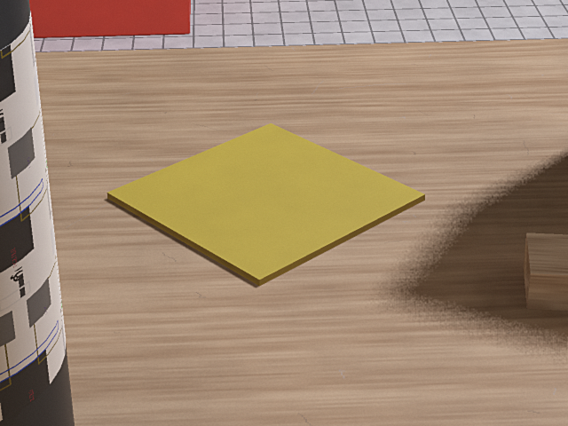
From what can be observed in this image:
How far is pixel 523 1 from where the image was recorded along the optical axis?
101.58 inches

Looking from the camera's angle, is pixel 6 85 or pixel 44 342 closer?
pixel 6 85

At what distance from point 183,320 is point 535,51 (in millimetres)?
320

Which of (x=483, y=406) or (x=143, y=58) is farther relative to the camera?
(x=143, y=58)

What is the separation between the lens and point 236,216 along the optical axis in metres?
0.58

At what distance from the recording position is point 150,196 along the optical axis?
60.0cm

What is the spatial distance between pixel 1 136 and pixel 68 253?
20.0 cm

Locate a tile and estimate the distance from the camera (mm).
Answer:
(265, 201), 595 mm

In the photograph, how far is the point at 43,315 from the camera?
1.337ft

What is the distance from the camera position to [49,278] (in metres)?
0.41

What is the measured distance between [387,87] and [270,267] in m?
0.19

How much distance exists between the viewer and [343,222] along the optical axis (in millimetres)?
579

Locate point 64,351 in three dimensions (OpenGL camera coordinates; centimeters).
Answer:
(-7.1, -4.5, -43.2)

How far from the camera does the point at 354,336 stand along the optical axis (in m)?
0.51

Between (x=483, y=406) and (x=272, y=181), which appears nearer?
(x=483, y=406)

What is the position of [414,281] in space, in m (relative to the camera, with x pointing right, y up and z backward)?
(0.053, -0.028, -0.543)

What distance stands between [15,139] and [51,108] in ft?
1.04

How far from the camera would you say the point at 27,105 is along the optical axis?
37.8 cm
